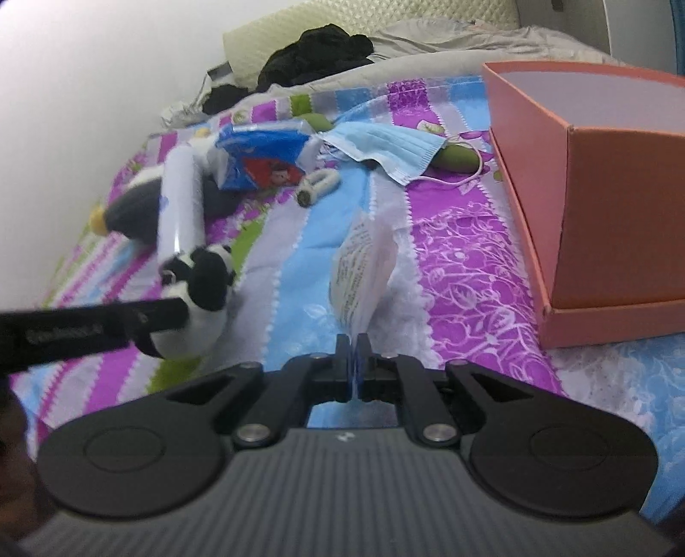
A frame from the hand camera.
Now determine: pixel 510,26 or pixel 196,86, which is farther from the camera?

pixel 196,86

Is the separation between pixel 181,271 and the camera under 100 millimeters? Write 1 for yes and 0 for no.

0

Depth check: which is nearer the camera, pixel 253,134 or pixel 534,350?

pixel 534,350

